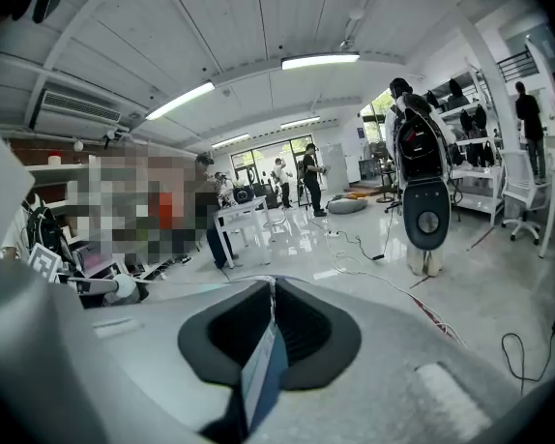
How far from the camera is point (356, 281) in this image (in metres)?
1.164

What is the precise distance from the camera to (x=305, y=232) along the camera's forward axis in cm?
245.4

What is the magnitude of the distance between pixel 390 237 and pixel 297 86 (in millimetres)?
3292

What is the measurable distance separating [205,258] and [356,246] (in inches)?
91.67

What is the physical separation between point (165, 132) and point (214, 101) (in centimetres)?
150.0

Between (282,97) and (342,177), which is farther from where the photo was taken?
(342,177)

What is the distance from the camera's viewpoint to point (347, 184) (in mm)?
4926

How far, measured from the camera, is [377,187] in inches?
137.86

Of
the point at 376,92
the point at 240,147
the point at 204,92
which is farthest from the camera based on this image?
the point at 240,147

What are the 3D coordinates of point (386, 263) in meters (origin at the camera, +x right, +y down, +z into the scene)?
(1.043, 0.418, 1.216)

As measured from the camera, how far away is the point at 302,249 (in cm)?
196.3

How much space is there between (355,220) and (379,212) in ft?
1.758

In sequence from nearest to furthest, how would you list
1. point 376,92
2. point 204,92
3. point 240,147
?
point 204,92 → point 376,92 → point 240,147

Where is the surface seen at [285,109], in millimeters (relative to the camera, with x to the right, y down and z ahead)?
(240, -2996, 3261)

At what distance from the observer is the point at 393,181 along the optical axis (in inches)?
87.90

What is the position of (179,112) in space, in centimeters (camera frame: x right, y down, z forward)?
(-200.1, -218.1, 212.9)

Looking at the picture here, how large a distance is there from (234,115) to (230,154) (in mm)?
1499

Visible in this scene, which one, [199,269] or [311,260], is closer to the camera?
[311,260]

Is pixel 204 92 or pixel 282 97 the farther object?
pixel 282 97

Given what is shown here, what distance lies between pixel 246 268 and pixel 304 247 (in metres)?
0.828

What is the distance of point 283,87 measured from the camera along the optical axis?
231.0 centimetres

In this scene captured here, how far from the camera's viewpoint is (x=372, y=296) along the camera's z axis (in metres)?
0.953

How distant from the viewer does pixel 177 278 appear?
73.24 inches
